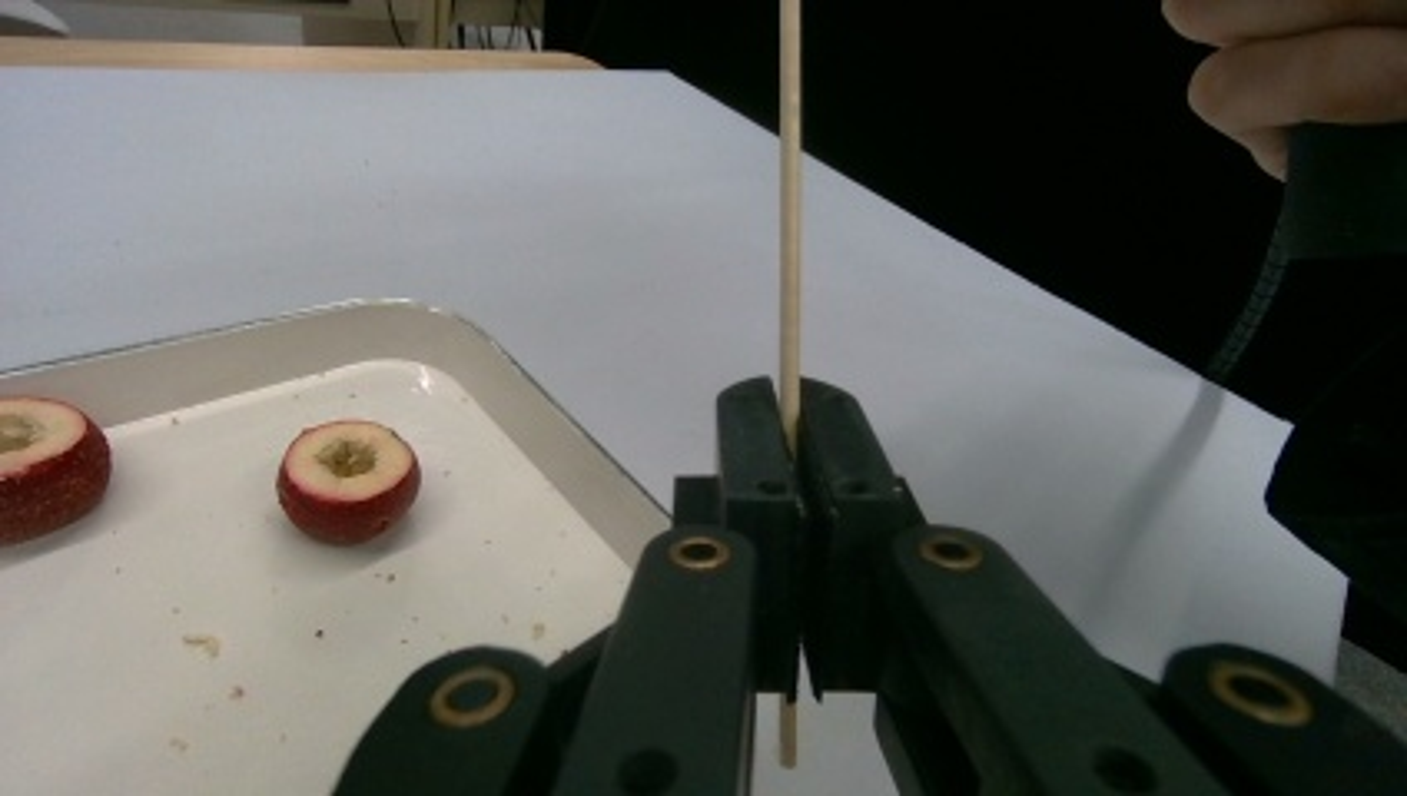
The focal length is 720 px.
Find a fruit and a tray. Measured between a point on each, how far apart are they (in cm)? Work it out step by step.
Fruit: pixel (350, 472), depth ≈ 16.9 cm
Tray: pixel (217, 638), depth ≈ 14.2 cm
Gap across the image ≈ 3.4 cm
Depth gap = 16.9 − 14.2 = 2.7 cm
Total distance = √(gap across the image² + depth gap²) = √(3.4² + 2.7²) = 4.3 cm
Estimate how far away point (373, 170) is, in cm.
31.5
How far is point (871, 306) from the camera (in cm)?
34.5
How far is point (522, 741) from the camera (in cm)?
5.3
